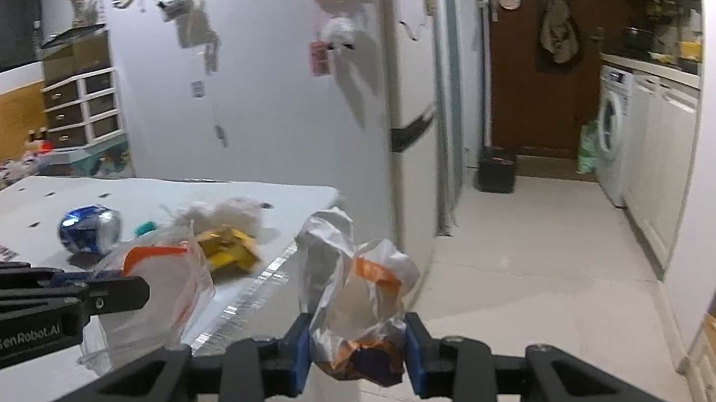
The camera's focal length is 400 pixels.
how wide the white plastic bag at pixel (353, 288) is, in inches? Leave out the unit. 1.5
In terms of depth, which comes first from the camera: the white plastic bag at pixel (353, 288) or the white appliance at pixel (616, 83)? white plastic bag
